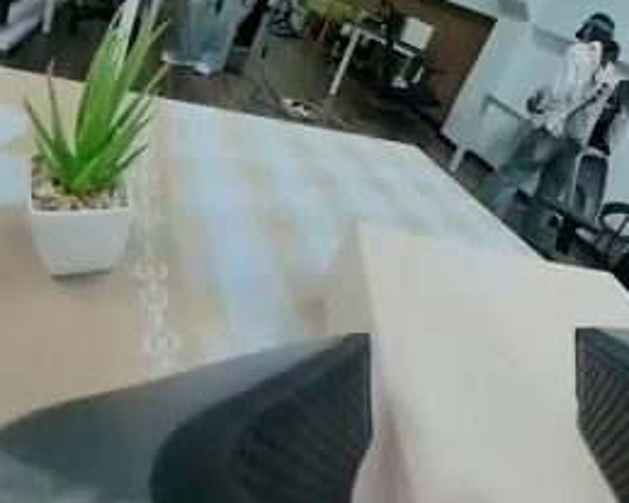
> Give me the depth of pixel (x=129, y=171).
about 0.29 meters
> From where this photo was taken, how far away is pixel (x=360, y=105)?
about 3.39 meters
> Find the difference in distance from the camera, pixel (x=489, y=156) versus pixel (x=217, y=25).
about 0.39 meters
> Is pixel (x=316, y=110) further back in the scene than pixel (x=258, y=329)?
yes
> What's the depth of pixel (x=205, y=8) in this frame?
about 2.45 meters
> How far off is pixel (x=360, y=105) from pixel (x=205, y=8)?
about 1.63 meters
